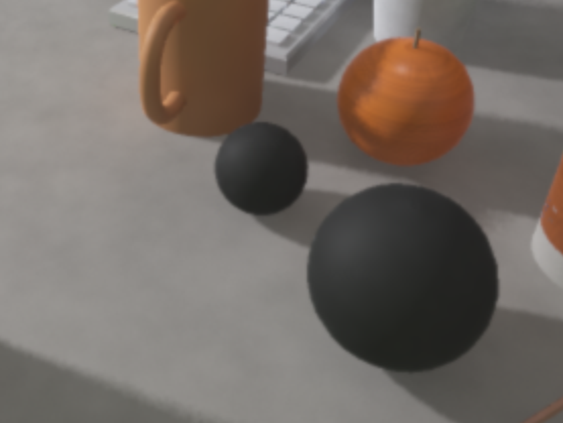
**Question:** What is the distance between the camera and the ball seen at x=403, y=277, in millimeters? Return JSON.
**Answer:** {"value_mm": 248}

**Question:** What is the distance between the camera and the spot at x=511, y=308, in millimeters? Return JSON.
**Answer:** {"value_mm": 321}

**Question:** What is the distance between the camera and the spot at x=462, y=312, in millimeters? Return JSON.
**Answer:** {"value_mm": 253}

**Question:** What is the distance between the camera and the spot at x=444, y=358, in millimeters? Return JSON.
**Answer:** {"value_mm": 263}

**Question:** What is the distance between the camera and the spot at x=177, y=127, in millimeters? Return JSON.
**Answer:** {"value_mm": 388}

